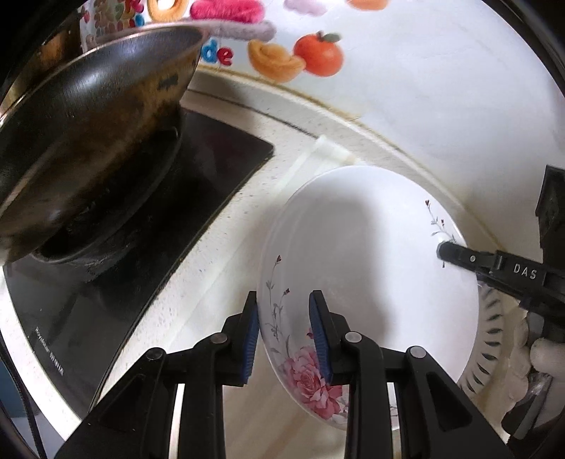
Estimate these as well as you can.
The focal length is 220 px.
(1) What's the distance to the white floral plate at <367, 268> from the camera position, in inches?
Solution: approx. 6.9 in
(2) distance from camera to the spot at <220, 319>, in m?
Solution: approx. 0.164 m
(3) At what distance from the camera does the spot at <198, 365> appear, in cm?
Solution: approx. 6.0 cm
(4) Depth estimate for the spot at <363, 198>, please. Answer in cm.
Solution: approx. 18.4 cm
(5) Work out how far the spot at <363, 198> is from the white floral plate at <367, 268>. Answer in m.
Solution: approx. 0.063 m
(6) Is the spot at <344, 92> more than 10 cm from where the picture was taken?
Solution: yep
